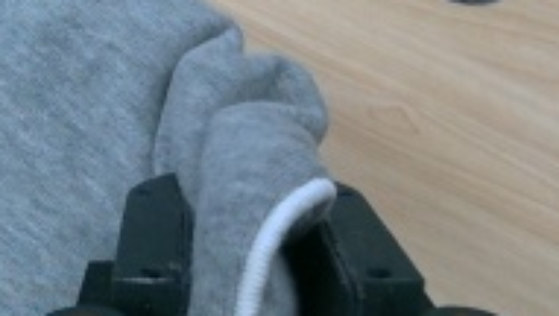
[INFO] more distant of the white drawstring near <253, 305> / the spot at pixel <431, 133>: spot at pixel <431, 133>
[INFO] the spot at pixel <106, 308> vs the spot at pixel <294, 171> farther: spot at pixel <294, 171>
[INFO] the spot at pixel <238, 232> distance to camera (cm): 8.5
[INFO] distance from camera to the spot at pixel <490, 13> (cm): 30.5
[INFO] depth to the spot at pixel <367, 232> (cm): 8.8
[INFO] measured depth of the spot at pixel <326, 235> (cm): 8.7
